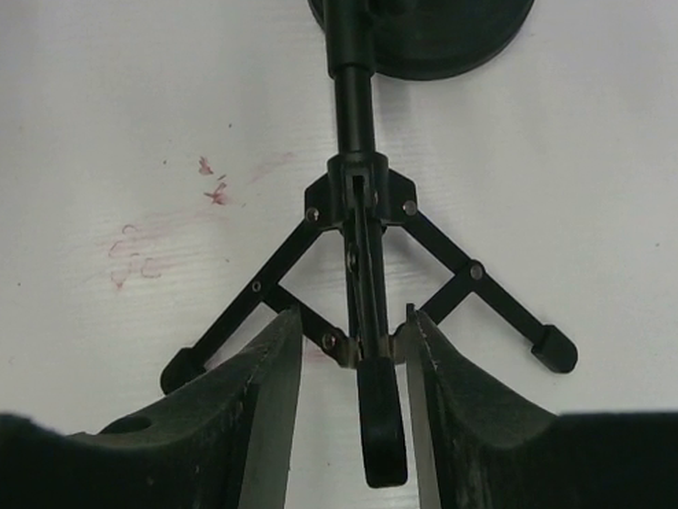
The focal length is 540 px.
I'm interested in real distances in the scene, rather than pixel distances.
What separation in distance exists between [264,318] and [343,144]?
0.307 feet

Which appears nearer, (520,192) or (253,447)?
(253,447)

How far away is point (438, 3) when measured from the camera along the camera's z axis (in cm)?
24.6

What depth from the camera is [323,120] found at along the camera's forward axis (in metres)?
0.259

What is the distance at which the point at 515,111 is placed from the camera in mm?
255

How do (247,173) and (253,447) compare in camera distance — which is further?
(247,173)

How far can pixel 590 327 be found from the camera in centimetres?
24.2

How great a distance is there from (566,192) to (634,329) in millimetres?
71

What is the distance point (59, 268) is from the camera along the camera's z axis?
257mm

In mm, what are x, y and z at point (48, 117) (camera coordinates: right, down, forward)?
(-139, -66, 265)

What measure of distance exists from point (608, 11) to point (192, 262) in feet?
0.782

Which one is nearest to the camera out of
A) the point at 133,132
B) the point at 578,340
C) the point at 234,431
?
the point at 234,431

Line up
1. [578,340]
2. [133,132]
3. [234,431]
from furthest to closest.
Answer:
[133,132] > [578,340] > [234,431]

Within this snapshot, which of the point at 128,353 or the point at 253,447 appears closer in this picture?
the point at 253,447

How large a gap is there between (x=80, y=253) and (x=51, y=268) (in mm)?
15

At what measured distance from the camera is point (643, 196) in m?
0.248

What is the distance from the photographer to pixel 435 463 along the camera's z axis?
8.2 cm

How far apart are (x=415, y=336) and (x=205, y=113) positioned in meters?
0.184

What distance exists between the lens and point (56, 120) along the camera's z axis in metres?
0.265

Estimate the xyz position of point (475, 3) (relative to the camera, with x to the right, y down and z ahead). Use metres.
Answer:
(0.064, -0.117, 0.246)

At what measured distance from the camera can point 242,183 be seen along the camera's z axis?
25.7 cm

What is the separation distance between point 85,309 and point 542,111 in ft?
0.770

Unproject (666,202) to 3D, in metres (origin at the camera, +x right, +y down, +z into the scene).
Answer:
(0.157, -0.025, 0.247)
